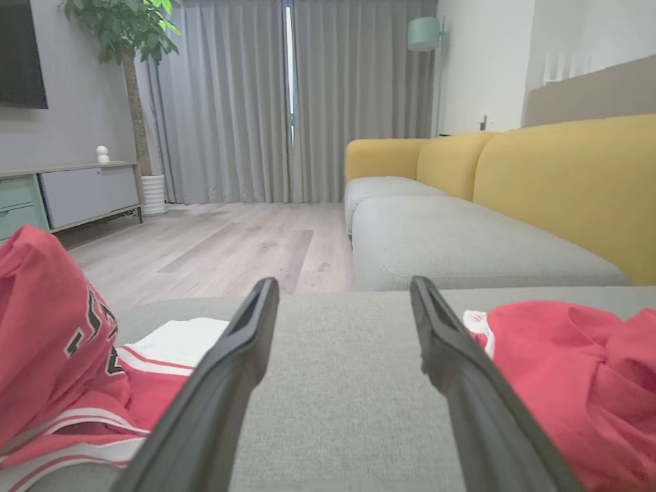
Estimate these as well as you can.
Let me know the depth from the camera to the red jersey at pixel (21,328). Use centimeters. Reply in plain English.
Measured from the camera, the red jersey at pixel (21,328) is 20.9 cm away.
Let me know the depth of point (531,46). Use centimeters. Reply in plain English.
Measured from the camera, point (531,46) is 167.2 cm away.
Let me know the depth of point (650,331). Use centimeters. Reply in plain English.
Measured from the camera, point (650,331) is 21.5 cm away.
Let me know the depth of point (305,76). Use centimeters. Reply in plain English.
Measured from the camera, point (305,76) is 349.7 cm away.
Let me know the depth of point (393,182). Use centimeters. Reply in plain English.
Measured from the camera, point (393,182) is 234.9 cm away.
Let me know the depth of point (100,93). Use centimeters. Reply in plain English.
Measured from the camera, point (100,93) is 283.0 cm away.
